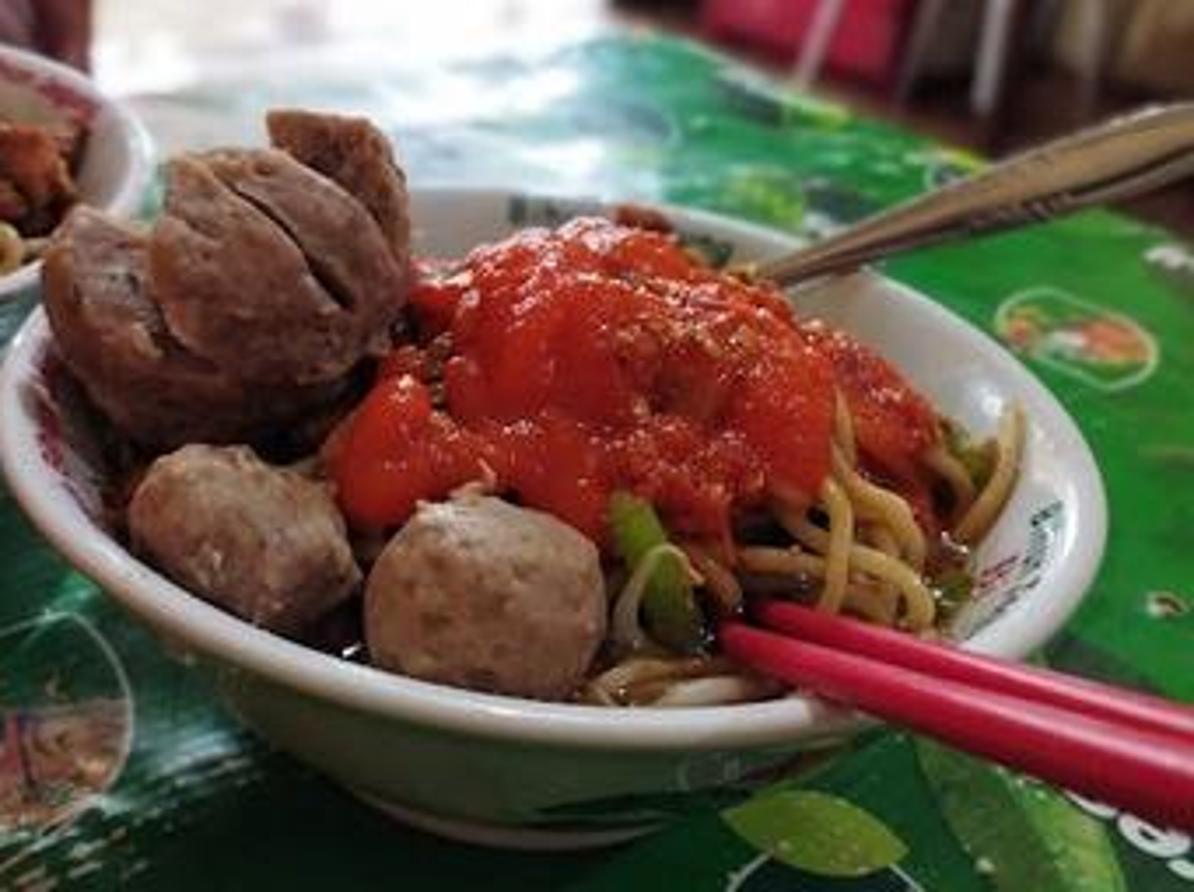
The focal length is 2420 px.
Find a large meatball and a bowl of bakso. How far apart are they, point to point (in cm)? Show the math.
Large meatball: pixel (152, 351), depth ≈ 37.1 cm
Bowl of bakso: pixel (519, 477), depth ≈ 37.7 cm
Gap in the image plane ≈ 6.0 cm
Depth gap = 37.7 − 37.1 = 0.6 cm
Total distance = √(gap in the image plane² + depth gap²) = √(6.0² + 0.6²) = 6.0 cm
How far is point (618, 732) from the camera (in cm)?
32.7
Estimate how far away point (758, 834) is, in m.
0.393
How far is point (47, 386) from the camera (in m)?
0.394
